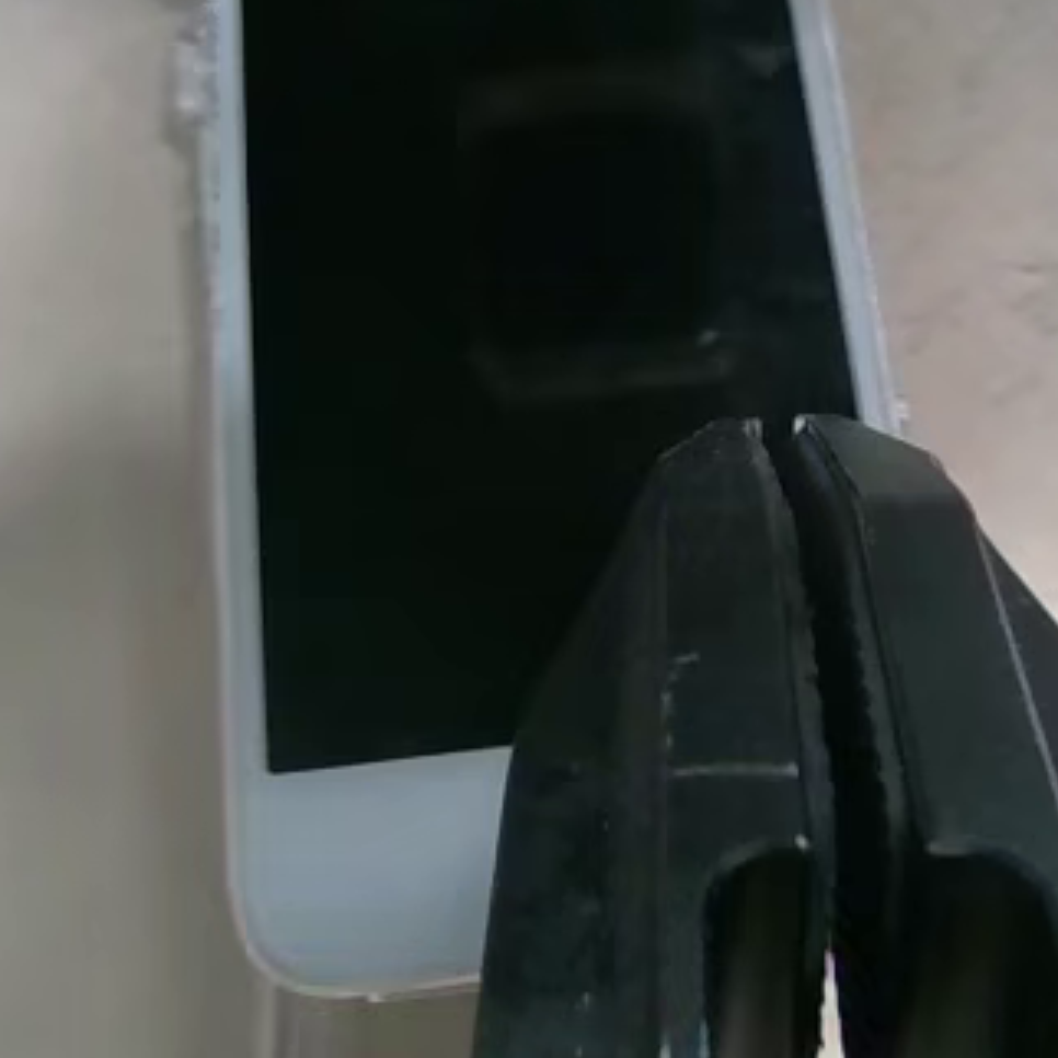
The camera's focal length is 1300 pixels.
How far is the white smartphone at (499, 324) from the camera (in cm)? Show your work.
Real size ≈ 5.3 cm
Edges: (214, 337), (871, 308)
Size in pixels = √((871 - 214)² + (337 - 308)²) = 658 px
Distance from the camera = focal length · real size / size in pixels = 1300 · 5.3 / 658 = 10.5 cm
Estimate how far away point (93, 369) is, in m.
0.12
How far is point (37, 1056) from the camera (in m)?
0.10
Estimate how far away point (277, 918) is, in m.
0.09
